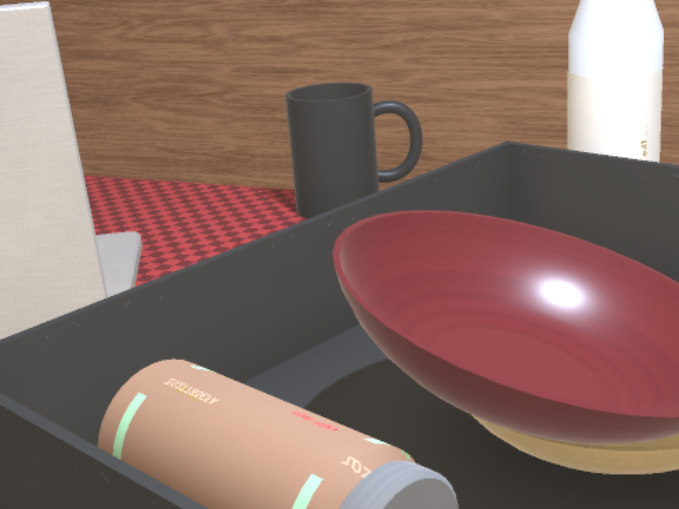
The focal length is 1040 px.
which farther the bowl located at [541, 328] vs the jar located at [291, 479]:
bowl
dist the bowl located at [541, 328] to the mug located at [340, 144] (mm):
317
nearest pick (the mug located at [340, 144], the spot at [656, 314]):
spot at [656, 314]
estimated depth of the spot at [430, 239] (mm):
507
